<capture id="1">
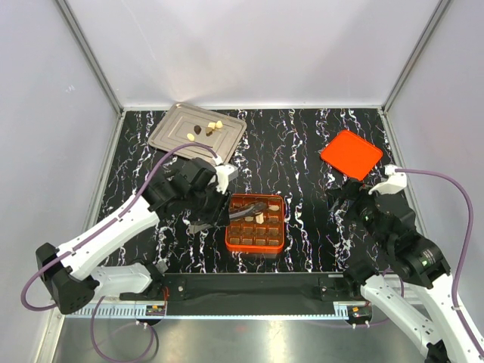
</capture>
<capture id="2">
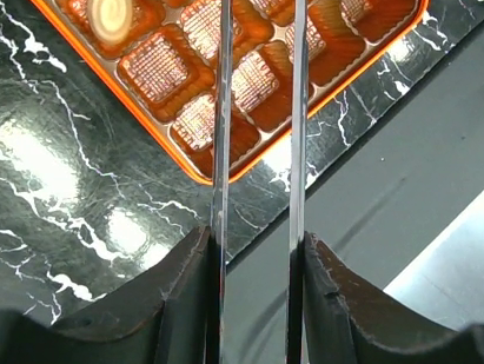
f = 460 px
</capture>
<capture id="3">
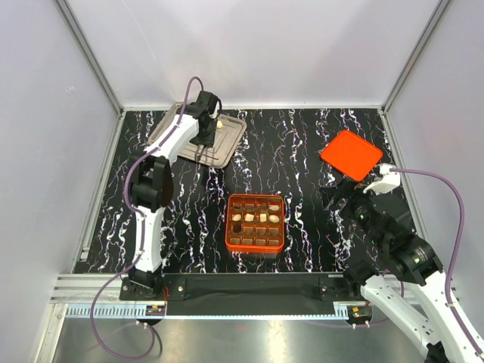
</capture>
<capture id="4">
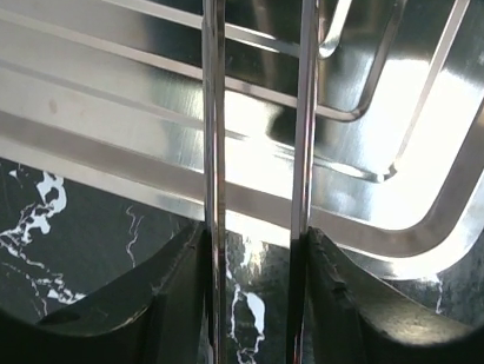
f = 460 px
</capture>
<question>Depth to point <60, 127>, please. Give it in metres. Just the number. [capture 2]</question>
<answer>0.289</answer>
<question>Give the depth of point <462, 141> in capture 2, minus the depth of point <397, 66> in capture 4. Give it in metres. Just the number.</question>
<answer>0.189</answer>
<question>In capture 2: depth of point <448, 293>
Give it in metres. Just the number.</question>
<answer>0.424</answer>
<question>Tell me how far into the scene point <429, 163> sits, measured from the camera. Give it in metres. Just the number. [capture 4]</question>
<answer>0.199</answer>
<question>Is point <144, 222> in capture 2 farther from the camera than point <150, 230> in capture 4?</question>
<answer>Yes.</answer>
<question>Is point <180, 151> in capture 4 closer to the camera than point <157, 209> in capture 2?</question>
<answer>Yes.</answer>
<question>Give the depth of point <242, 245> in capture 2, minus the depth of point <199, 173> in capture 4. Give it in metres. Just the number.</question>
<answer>0.129</answer>
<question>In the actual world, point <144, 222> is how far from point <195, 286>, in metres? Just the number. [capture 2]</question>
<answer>0.237</answer>
